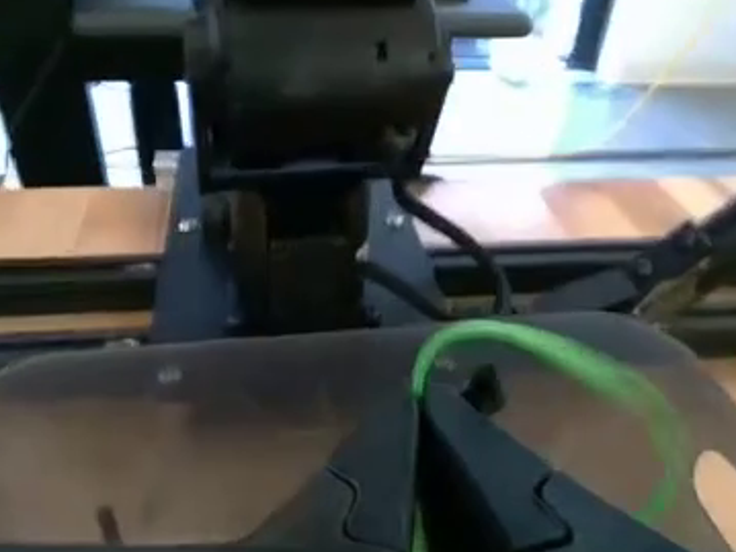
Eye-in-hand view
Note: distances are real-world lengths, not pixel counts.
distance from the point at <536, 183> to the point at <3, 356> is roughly 31.8 cm
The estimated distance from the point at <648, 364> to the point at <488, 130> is 220.1 cm.
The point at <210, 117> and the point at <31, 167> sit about 41.8 cm from each other.
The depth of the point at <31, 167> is 54.6 cm.
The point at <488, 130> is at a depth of 229.8 cm.
